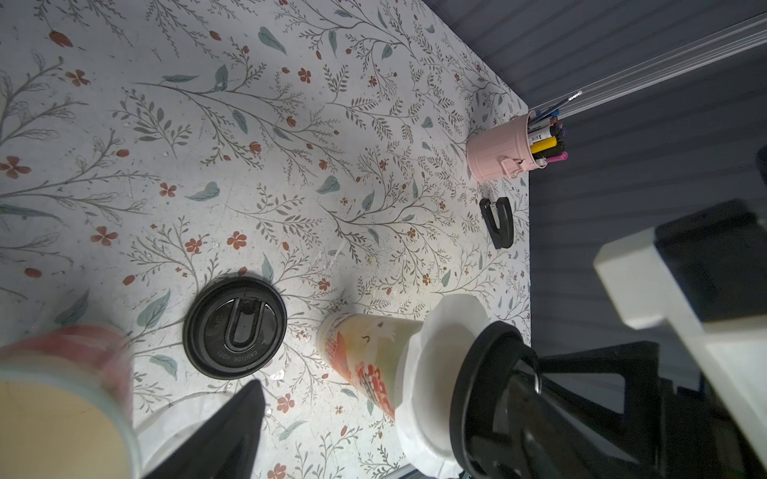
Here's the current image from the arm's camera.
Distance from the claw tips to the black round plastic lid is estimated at 20 cm.
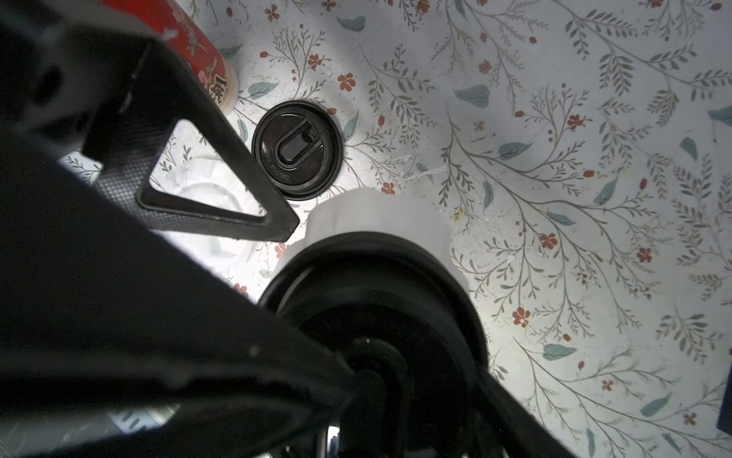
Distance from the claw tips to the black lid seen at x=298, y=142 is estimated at 19 cm.
